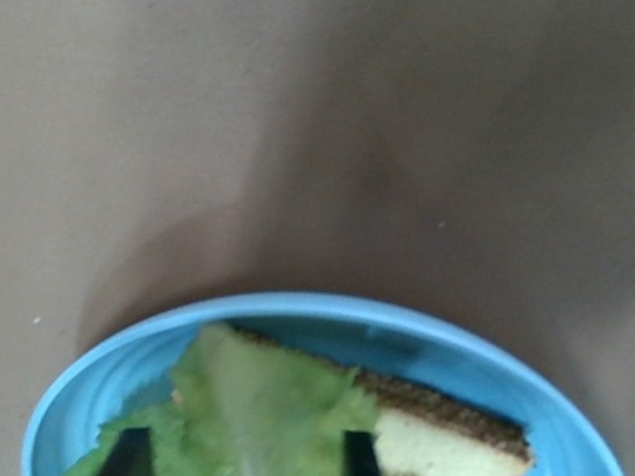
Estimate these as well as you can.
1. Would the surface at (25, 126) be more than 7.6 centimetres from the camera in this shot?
yes
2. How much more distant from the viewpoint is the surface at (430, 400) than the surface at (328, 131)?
2.7 centimetres
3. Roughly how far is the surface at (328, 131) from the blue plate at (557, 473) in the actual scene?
13.0 centimetres
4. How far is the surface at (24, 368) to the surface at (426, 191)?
15.6 centimetres
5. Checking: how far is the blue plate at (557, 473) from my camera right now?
20.4 centimetres
